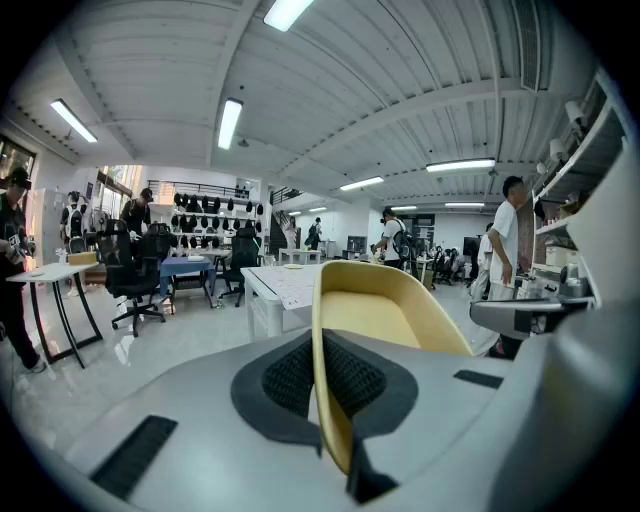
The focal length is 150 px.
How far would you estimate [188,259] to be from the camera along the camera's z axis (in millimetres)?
1594

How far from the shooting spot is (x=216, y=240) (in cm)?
292.2

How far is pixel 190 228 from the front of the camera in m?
2.578

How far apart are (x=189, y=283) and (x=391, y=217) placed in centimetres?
318.1

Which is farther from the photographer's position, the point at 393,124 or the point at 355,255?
the point at 355,255

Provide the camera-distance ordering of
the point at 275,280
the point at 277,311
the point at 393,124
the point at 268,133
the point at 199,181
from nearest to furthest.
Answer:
the point at 277,311
the point at 275,280
the point at 393,124
the point at 268,133
the point at 199,181

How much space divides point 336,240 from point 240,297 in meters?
4.871

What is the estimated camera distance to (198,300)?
1.986 m

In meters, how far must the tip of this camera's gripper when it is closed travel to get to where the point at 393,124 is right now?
2.921

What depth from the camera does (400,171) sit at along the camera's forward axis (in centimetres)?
330.1

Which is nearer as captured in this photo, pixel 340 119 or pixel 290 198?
pixel 340 119

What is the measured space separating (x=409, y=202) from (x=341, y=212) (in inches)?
108.66

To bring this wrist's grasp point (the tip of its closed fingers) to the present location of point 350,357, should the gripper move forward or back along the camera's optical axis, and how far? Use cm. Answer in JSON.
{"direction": "back", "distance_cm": 4.5}

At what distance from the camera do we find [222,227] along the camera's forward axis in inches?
117.31

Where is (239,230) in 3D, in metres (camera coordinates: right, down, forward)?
(-1.358, -0.441, 2.391)

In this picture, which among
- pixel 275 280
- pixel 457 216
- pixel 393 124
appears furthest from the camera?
pixel 457 216

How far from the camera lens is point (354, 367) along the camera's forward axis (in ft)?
0.208

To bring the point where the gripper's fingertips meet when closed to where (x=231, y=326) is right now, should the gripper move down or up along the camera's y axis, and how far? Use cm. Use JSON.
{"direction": "down", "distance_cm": 77.8}

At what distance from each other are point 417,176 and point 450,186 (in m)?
1.464

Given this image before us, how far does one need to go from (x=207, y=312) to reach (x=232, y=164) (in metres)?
3.653

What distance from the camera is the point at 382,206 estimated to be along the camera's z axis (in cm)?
589.2

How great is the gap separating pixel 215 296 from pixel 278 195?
557.0 cm

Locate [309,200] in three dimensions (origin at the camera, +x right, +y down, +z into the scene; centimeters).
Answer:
(-38.2, -223.1, 581.4)

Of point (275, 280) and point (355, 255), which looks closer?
point (275, 280)

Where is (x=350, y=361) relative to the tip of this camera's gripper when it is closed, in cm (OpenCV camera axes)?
(0.8, -0.1, -4.5)

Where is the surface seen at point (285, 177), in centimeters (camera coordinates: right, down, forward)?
(-93.5, -220.1, 388.4)

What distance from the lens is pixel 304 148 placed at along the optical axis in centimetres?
277.1
